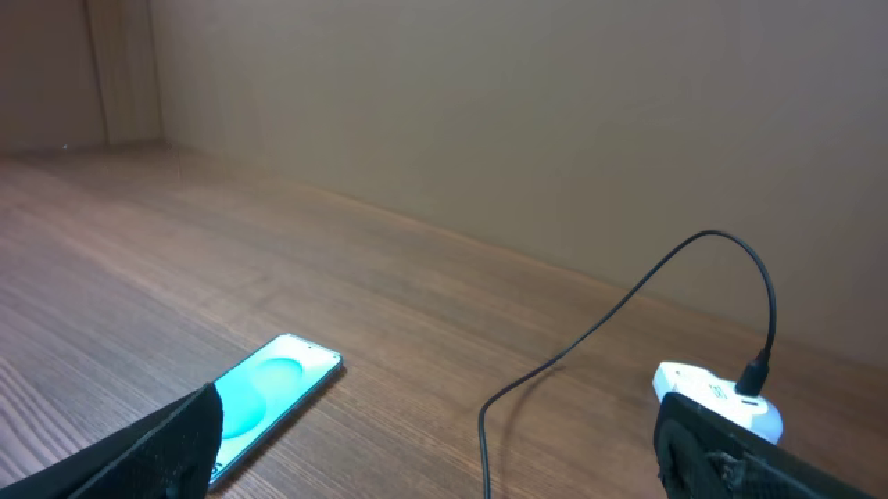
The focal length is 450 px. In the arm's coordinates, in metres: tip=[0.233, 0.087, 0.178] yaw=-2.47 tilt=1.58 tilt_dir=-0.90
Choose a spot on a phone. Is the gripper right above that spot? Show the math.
Phone: pixel (264, 388)
Spot straight below the gripper: below the picture
Offset right in the picture ≈ -0.109 m
Offset up in the picture ≈ 0.194 m
Picture right, in the arm's axes = (cos(yaw), sin(yaw)) = (cos(-2.47), sin(-2.47)) = (-0.783, -0.622)
Picture up, in the arm's axes = (-sin(yaw), cos(yaw)) = (0.622, -0.783)
Move = offset right · picture right + offset up · picture up = -0.109 · (-0.783, -0.622) + 0.194 · (0.622, -0.783) = (0.206, -0.084) m
Target = tip + move = (0.233, 0.087) + (0.206, -0.084) = (0.439, 0.003) m
Distance to move = √(0.206² + (-0.084)²) = 0.222 m
Lined up (within 0.02 m)? 0.222 ≥ 0.02, so no
